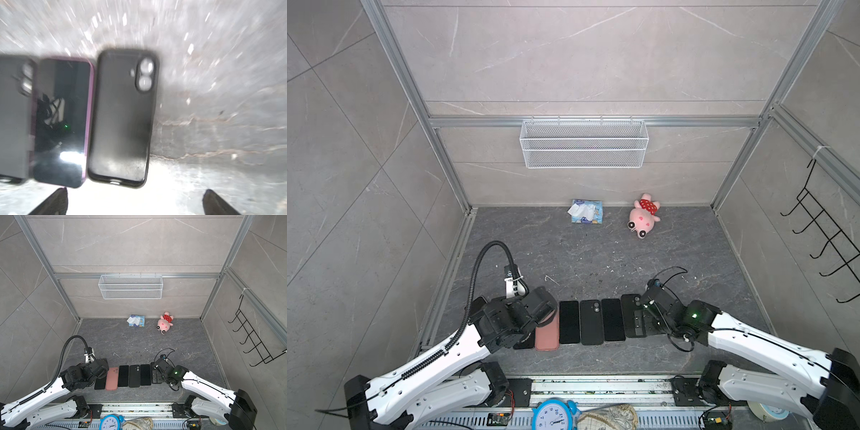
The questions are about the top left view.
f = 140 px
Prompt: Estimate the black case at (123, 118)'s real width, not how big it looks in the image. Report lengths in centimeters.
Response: Around 7.4 centimeters, I'd say.

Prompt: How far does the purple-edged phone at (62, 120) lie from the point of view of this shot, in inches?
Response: Maybe 6.8 inches.

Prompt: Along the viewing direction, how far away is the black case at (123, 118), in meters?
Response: 0.168 meters or so.

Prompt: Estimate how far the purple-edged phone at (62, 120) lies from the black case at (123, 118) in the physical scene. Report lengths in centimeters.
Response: The distance is about 7.6 centimeters.

